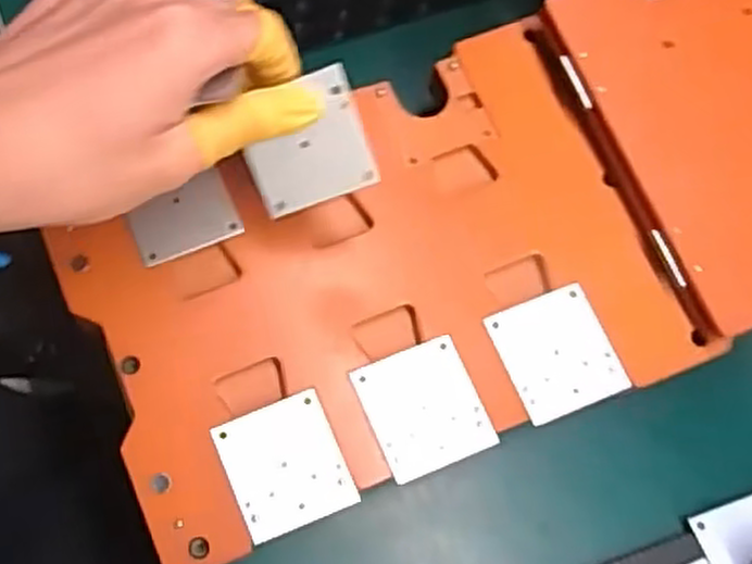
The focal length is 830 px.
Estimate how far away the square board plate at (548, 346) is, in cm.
33.7
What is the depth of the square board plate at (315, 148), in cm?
31.3
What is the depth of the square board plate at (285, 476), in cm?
32.1
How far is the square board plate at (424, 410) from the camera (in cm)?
32.9
